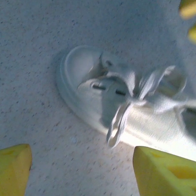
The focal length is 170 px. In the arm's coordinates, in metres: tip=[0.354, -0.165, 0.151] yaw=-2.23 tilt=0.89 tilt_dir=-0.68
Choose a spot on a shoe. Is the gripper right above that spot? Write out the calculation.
Shoe: at (113, 98)
Where the gripper would land: (79, 162)
Gap right in the picture ≈ 0.039 m
Gap up in the picture ≈ 0.068 m
Picture right, in the arm's axes = (cos(yaw), sin(yaw)) = (cos(-2.23), sin(-2.23)) = (-0.612, -0.790)
Picture up, in the arm's axes = (-sin(yaw), cos(yaw)) = (0.790, -0.612)
Move = gap right * picture right + gap up * picture up = 0.039 * (-0.612, -0.790) + 0.068 * (0.790, -0.612) = (0.030, -0.072) m
New position = tip + move = (0.354, -0.165) + (0.030, -0.072) = (0.384, -0.237) m
Distance to move = sqrt(0.030^2 + (-0.072)^2) = 0.078 m
Lined up (within 0.02 m)? 0.078 >= 0.02, so no
